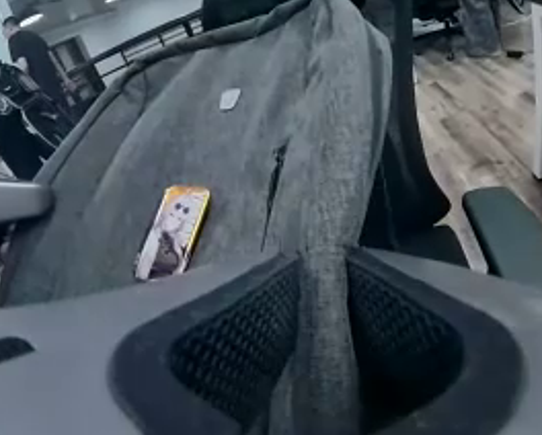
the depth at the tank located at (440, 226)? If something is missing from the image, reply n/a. n/a
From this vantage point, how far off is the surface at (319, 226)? Approximately 0.116m.
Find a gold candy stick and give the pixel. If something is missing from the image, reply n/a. n/a
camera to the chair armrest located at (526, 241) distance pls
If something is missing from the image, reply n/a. Approximately 0.326m.
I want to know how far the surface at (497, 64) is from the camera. Approximately 1.740m.
